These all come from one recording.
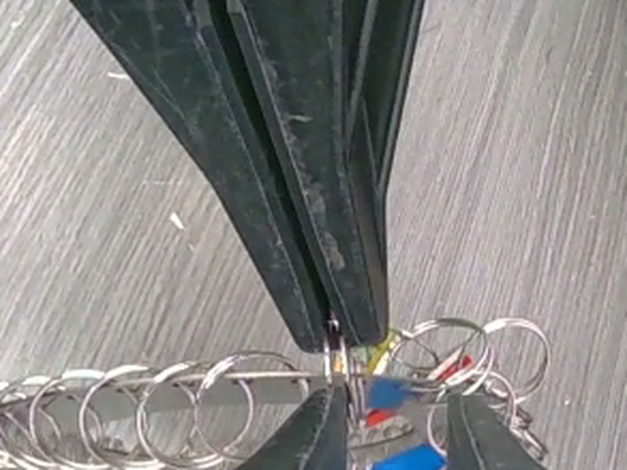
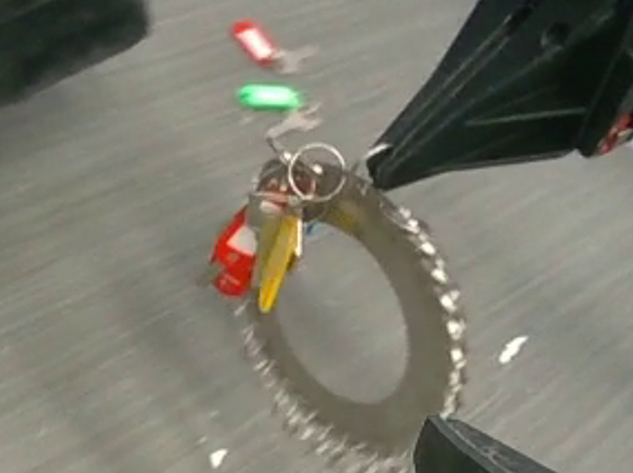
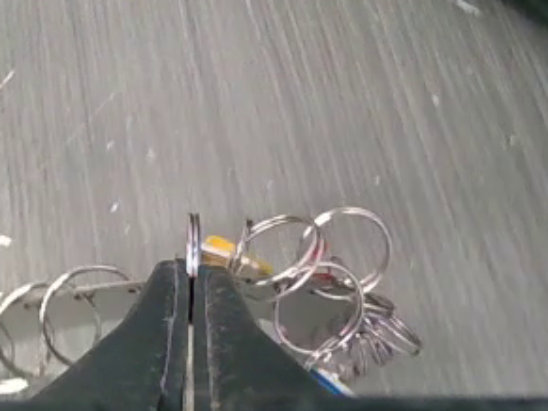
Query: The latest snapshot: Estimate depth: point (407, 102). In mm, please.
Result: 388 millimetres
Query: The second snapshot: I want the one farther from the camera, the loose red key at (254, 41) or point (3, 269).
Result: the loose red key at (254, 41)
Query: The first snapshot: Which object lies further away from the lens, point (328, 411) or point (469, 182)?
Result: point (469, 182)
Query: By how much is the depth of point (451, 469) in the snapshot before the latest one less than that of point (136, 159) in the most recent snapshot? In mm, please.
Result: 245 millimetres
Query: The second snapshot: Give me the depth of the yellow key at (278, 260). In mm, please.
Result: 386 millimetres
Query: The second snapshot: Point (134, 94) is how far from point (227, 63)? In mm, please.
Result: 90 millimetres
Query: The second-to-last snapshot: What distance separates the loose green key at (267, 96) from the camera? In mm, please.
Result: 666 millimetres
